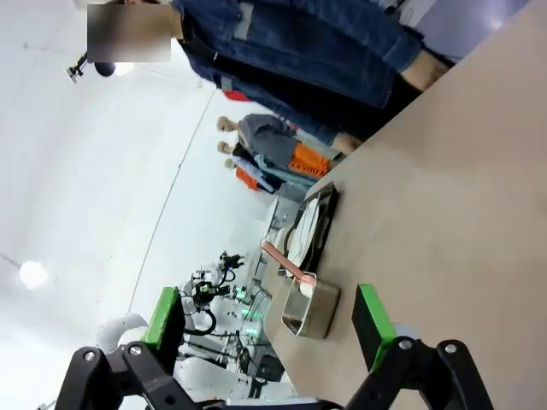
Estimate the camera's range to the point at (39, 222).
3.14 m
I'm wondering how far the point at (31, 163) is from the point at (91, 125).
0.98 m
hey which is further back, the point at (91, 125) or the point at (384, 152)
The point at (91, 125)
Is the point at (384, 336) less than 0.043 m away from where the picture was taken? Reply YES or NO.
NO
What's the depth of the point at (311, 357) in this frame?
0.57 m
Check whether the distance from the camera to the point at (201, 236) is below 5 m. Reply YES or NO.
YES
